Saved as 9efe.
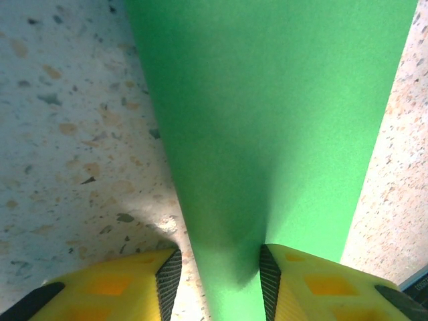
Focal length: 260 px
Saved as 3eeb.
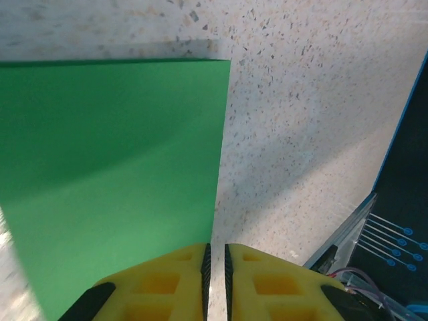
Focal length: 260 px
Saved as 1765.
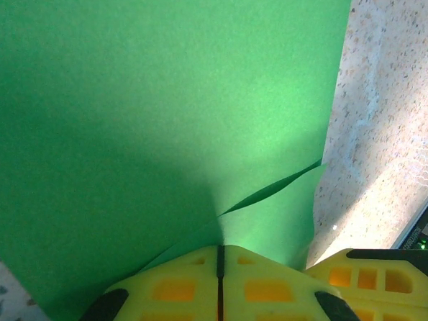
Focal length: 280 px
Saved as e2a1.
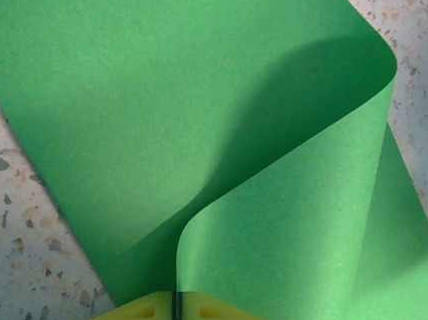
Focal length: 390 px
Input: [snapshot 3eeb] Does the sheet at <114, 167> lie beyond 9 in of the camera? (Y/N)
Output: N.
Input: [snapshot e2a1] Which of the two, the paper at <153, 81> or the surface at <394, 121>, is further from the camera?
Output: The surface at <394, 121>.
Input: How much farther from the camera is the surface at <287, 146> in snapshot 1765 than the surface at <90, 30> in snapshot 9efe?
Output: 2.0 in.
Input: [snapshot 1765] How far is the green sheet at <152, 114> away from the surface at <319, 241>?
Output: 5.2 in.
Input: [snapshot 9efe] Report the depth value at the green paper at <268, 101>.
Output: 2.8 in.
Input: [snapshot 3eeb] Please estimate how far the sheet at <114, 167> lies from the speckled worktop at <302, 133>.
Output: 6.7 in.
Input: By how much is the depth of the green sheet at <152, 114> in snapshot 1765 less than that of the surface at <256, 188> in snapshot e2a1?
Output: 1.6 in.
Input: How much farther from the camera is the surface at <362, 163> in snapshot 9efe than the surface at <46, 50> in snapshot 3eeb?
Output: 1.4 in.
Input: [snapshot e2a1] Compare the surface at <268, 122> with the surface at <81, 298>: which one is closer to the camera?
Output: The surface at <81, 298>.
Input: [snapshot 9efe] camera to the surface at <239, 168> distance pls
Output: 3.1 in.
